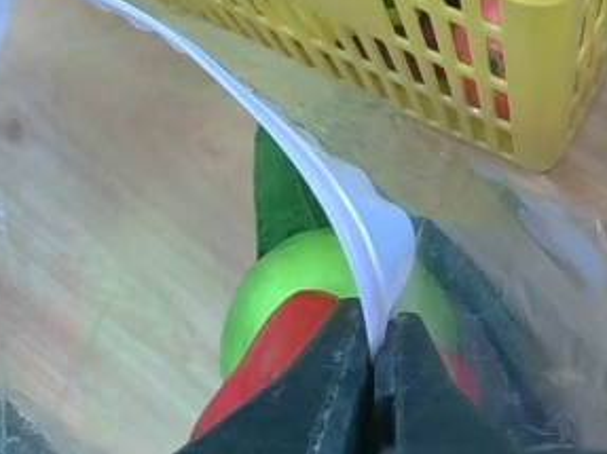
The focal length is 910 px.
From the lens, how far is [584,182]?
1.484ft

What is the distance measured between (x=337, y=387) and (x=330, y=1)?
280 mm

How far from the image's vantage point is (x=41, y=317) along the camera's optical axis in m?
0.51

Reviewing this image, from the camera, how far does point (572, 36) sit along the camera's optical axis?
297mm

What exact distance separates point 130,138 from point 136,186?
32 mm

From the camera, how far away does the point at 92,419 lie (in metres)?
0.48

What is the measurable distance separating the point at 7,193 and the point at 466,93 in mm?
288

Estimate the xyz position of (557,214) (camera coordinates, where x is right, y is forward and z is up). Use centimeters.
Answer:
(12.9, 44.9, 0.6)

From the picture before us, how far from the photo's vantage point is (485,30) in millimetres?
311

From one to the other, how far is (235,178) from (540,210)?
16.8 centimetres

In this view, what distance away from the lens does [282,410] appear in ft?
0.33

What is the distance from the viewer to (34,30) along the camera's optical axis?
0.58 m

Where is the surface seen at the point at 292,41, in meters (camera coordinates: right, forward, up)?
(-0.004, 0.454, 0.093)

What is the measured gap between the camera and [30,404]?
1.632ft

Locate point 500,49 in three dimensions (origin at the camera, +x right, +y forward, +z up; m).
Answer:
(0.071, 0.316, 0.063)

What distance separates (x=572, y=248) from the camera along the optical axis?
44.1 cm

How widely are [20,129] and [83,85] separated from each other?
45 millimetres
